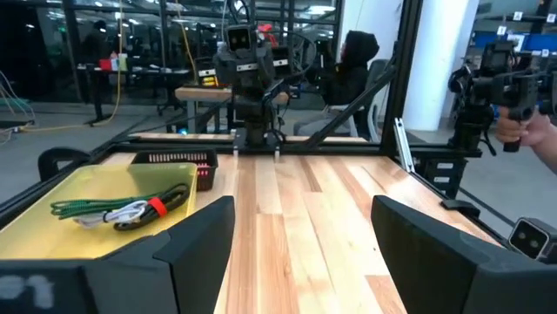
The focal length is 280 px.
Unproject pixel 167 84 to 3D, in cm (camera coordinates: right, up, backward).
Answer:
(-176.5, 118.2, -439.1)

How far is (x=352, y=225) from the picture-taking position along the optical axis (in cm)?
45.3

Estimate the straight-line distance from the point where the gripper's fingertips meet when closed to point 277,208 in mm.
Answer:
386

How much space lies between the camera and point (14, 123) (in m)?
3.541

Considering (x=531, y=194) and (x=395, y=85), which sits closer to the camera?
(x=395, y=85)

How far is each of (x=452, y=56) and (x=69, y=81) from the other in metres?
5.601

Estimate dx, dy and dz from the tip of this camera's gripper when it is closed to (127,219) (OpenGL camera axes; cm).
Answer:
(-21.9, -6.2, -27.4)

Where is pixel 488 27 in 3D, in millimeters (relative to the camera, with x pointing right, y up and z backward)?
(2741, 1739, -3667)

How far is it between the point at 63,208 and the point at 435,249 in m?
0.431

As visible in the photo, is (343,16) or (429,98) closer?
(343,16)

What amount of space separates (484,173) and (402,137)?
10.238 ft

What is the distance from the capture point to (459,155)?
0.815 meters

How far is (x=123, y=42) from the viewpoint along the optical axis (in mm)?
3681

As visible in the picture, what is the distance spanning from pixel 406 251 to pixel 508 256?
0.026 m

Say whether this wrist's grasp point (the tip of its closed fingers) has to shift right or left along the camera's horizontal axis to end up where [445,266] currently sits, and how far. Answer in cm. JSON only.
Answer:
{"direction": "right", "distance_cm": 2.9}

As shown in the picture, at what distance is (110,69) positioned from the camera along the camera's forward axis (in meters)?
3.746

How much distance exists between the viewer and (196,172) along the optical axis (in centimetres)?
46.1

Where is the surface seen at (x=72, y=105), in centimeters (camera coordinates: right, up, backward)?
(-335.5, 86.9, -450.4)

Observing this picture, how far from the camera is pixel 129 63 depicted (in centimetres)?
376.8

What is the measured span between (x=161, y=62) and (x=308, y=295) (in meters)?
4.105

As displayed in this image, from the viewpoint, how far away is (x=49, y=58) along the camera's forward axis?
4127 millimetres

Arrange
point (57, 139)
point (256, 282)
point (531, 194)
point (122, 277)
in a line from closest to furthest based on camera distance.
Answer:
point (122, 277), point (256, 282), point (531, 194), point (57, 139)

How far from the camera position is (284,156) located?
75.3 centimetres

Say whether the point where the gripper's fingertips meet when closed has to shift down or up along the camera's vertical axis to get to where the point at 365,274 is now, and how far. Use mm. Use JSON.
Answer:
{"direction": "down", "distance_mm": 123}

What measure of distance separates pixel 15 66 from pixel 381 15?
5241mm

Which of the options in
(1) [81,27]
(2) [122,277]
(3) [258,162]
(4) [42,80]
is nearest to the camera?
(2) [122,277]

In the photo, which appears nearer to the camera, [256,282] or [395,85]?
[256,282]
